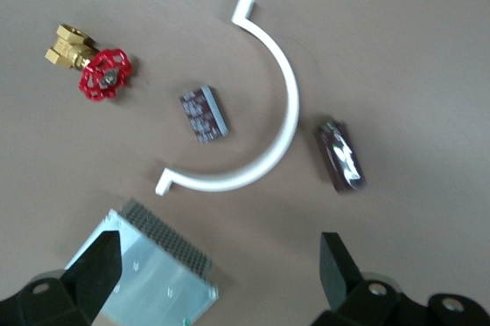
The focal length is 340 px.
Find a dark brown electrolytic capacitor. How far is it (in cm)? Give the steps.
Pixel: (332, 138)
Edges: (326, 122), (352, 191)
Span in the image = sqrt((352 - 326)^2 + (191 - 122)^2) = 74 px
True span: about 6.7 cm
Depth = focal length * true span / span in the image = 340 * 6.7 / 74 = 30.8 cm
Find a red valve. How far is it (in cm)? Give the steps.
Pixel: (108, 71)
Edges: (86, 95), (126, 55)
Span in the image = sqrt((126 - 86)^2 + (95 - 55)^2) = 57 px
True span: about 4.9 cm
Depth = focal length * true span / span in the image = 340 * 4.9 / 57 = 29.2 cm
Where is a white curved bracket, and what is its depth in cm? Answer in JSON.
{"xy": [235, 179], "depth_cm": 31.8}
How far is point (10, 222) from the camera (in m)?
0.36
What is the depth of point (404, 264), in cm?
34.3
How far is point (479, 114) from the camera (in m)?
0.31
